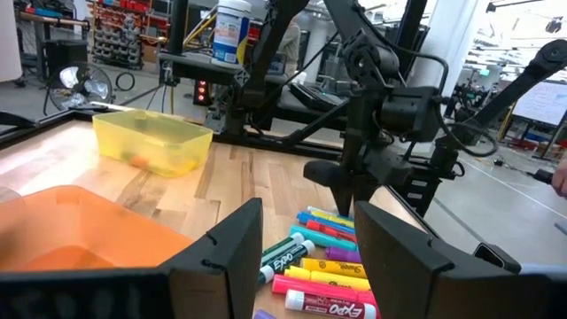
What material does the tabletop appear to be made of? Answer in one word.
Wood
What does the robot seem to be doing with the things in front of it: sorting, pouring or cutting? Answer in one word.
Sorting
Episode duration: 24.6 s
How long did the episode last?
24.6 seconds
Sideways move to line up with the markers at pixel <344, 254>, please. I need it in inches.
About 2.5 inches to the right, I think.
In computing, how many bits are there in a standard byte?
Eight bits
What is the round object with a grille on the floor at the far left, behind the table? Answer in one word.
Fan
